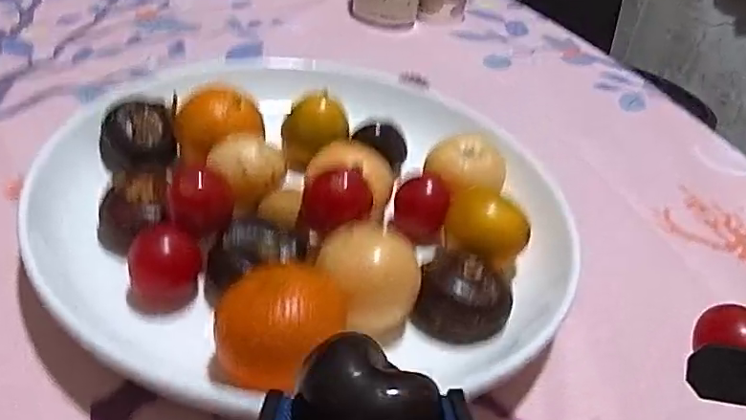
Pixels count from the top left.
Operator: How far apart, point to point, are the white plate @ x=81, y=283 and the red tomato @ x=161, y=257? (in inches) Format: JSON
Robot: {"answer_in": 1.5}
Operator: Determine whether the small dark round fruit @ x=464, y=300 is narrower than 2 inches. Format: JSON
Robot: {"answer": true}
Operator: depth of the red tomato @ x=161, y=257
(in inches) Format: JSON
Robot: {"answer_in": 8.5}
